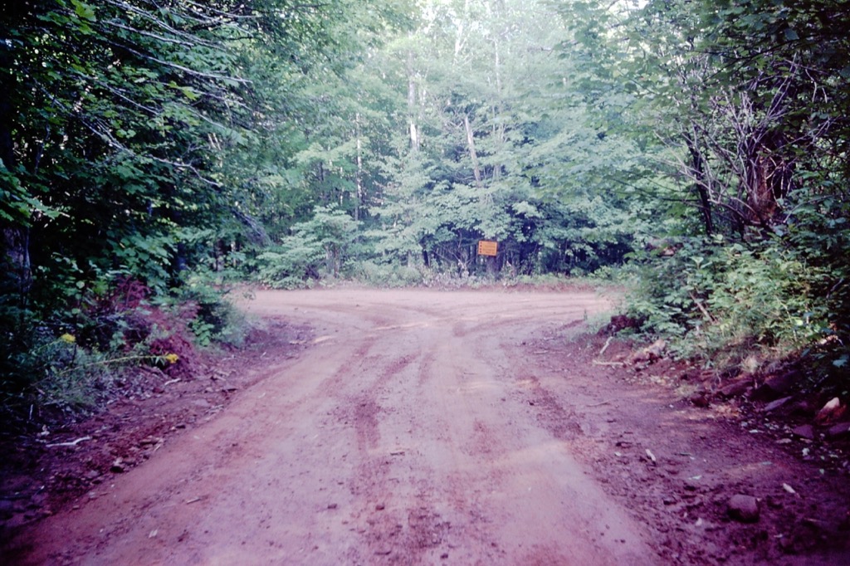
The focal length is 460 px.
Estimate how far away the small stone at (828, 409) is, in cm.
403.1
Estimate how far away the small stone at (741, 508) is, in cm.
297.0
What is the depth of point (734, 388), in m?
5.11
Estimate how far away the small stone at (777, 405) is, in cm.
453.5
